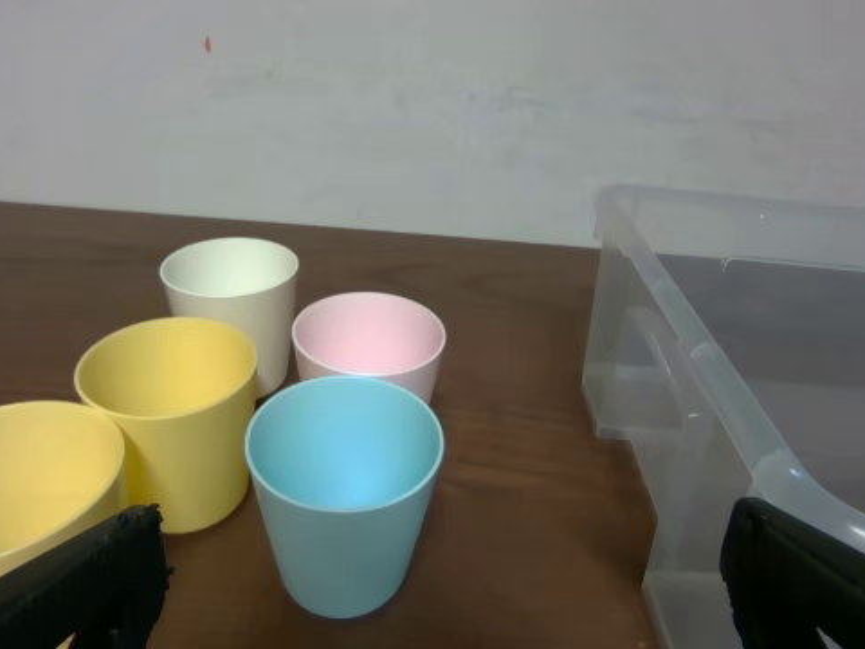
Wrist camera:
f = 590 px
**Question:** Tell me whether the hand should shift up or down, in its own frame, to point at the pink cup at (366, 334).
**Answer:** down

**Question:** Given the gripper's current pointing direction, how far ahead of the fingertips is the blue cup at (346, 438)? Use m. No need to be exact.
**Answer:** 0.16 m

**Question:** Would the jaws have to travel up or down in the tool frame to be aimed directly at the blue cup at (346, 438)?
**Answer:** down

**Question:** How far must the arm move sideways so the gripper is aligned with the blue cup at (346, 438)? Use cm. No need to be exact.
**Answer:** 4 cm left

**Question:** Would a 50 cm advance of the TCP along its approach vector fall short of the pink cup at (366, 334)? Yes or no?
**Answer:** no

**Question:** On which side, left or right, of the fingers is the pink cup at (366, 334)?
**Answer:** left

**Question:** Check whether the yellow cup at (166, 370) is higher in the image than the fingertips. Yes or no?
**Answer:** yes

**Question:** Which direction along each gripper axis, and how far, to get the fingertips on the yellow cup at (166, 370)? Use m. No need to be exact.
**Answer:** 0.14 m left, 0.09 m down, 0.20 m forward

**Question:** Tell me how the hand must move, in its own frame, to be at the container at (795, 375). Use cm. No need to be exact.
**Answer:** 26 cm right, 14 cm down, 29 cm forward

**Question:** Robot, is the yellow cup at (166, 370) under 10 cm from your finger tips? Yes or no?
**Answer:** no

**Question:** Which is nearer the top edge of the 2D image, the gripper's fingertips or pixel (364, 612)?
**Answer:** the gripper's fingertips

